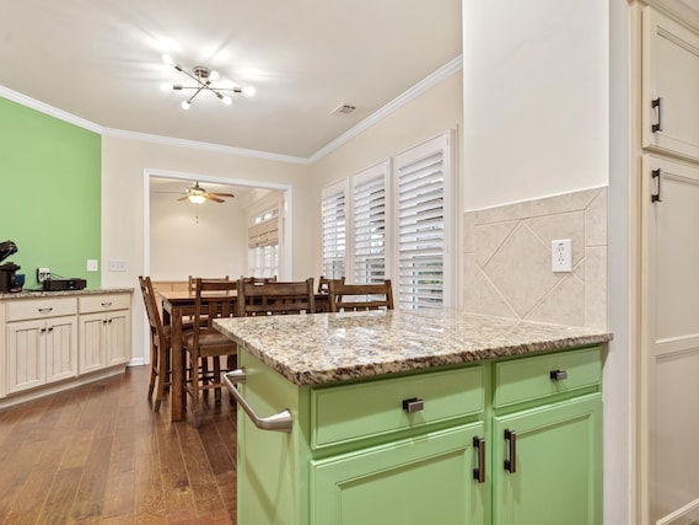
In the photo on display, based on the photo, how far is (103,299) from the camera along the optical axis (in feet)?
12.6

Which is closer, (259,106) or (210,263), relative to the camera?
(259,106)

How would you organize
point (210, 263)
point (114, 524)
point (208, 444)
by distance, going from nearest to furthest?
point (114, 524), point (208, 444), point (210, 263)

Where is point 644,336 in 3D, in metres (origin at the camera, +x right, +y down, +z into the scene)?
(0.92, 0.23, 1.23)

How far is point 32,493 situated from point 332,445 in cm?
191

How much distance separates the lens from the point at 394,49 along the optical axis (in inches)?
109

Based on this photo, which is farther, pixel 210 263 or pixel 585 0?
pixel 210 263

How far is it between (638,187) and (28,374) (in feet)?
13.6

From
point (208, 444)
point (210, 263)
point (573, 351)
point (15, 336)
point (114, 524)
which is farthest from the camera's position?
point (210, 263)

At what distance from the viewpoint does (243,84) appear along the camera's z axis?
3.28m

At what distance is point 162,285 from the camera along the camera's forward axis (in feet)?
24.0

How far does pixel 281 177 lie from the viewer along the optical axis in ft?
17.4

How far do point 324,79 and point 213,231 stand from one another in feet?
19.1

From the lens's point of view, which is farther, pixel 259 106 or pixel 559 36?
pixel 259 106

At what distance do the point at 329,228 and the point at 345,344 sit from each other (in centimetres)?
389

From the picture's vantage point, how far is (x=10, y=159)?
3.44 metres

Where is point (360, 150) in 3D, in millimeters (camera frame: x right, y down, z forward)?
(116, -1192, 4196)

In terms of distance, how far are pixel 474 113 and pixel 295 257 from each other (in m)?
3.81

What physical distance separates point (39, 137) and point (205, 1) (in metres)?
2.54

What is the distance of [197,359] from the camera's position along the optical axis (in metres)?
2.70

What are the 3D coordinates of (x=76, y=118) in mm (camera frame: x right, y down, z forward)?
(-2774, -1462, 3981)

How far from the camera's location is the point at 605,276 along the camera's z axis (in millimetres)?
1257

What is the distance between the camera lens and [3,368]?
297cm
